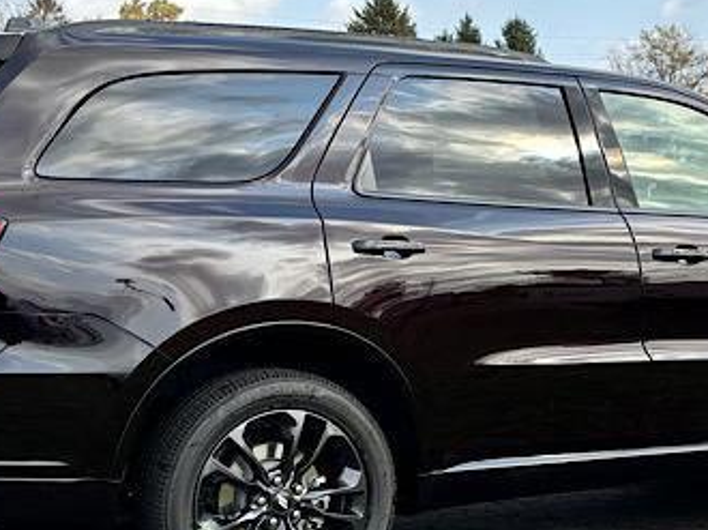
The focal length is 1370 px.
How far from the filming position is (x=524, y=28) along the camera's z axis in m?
62.6

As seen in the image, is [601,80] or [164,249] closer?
[164,249]

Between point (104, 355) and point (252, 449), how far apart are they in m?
0.54

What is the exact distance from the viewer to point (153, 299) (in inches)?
155

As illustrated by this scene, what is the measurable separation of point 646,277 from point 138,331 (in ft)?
5.85

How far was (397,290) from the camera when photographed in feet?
13.9

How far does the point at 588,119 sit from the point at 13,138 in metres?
2.00

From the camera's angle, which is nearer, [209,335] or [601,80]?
[209,335]

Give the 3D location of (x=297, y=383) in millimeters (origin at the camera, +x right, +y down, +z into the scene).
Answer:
(-171, 356, 4147)

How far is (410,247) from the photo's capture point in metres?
4.30

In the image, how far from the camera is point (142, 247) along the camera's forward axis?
155 inches

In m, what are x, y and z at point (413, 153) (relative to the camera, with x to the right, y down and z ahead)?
(0.19, -0.37, 4.52)

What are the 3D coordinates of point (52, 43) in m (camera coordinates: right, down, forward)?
(-0.89, -0.65, 4.19)

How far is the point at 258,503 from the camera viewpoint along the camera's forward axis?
13.5 ft

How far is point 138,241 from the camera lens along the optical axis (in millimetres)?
3952

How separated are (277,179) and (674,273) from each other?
4.76 feet

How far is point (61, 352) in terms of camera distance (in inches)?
151

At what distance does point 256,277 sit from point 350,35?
1.11m

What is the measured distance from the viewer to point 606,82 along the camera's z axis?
16.3 feet

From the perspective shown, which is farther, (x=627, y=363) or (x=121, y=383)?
(x=627, y=363)

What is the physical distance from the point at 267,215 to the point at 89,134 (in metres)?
0.57
